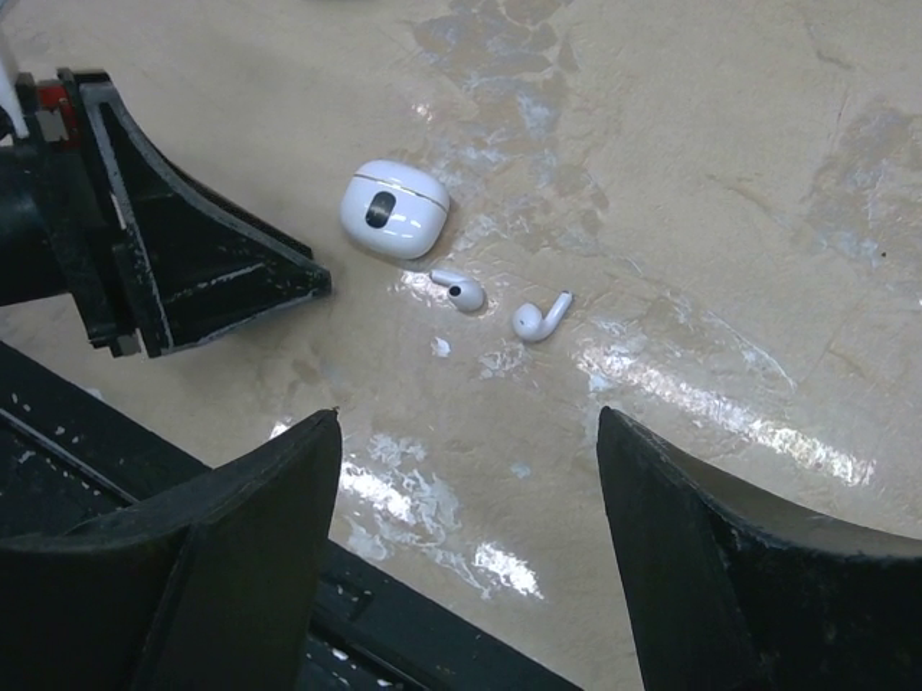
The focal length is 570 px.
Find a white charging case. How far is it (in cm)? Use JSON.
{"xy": [395, 205], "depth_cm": 27.3}
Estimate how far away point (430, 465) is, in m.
0.27
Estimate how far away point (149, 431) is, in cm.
30.7
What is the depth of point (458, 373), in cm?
27.6
